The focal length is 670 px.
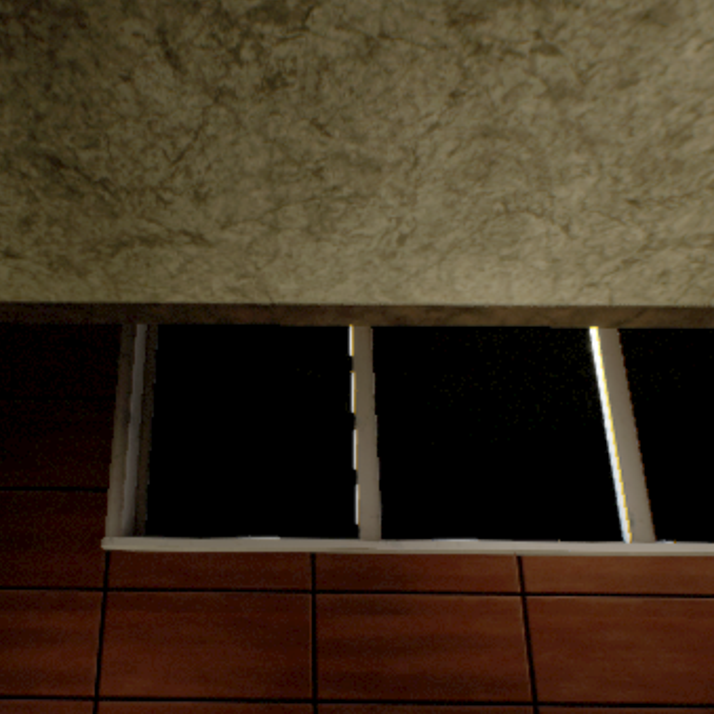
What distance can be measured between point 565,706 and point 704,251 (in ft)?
7.06

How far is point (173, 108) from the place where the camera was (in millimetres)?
2456

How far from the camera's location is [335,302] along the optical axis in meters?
3.60

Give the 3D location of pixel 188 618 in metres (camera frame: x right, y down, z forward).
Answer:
(-0.79, 1.23, 2.94)

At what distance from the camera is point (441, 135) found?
2.70 m

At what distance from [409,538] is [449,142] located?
6.09 feet

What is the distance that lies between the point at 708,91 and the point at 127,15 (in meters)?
1.91

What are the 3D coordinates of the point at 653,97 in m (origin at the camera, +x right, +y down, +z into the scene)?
(0.96, -0.83, 2.65)

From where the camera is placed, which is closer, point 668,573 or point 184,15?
point 184,15

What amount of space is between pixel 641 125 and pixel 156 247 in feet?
6.36

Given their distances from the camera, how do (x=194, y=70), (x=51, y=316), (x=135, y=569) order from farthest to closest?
1. (x=51, y=316)
2. (x=135, y=569)
3. (x=194, y=70)

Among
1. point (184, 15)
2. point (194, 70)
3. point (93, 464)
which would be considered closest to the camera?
point (184, 15)

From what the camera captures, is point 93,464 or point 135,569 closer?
point 135,569

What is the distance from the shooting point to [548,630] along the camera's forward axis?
3177mm

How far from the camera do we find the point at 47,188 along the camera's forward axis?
2.71 meters

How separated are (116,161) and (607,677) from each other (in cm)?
308

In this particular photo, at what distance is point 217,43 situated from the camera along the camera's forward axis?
2.27m

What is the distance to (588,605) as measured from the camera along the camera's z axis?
10.7 ft

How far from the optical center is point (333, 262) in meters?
3.30

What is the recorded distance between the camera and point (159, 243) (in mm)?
3067

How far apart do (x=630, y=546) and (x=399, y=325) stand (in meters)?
1.60

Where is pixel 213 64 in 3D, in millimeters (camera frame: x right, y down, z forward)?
(-484, -920, 2327)

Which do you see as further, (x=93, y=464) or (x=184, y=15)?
(x=93, y=464)
